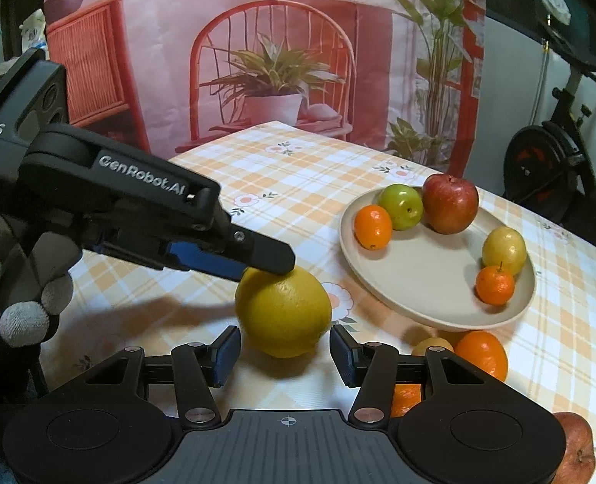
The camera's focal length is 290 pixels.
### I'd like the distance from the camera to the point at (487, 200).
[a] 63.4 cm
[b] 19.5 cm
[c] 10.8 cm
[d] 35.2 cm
d

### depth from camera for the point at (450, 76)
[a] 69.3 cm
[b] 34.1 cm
a

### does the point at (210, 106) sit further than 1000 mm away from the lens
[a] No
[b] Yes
a

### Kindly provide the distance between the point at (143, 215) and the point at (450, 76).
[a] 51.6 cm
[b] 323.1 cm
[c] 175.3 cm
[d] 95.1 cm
d

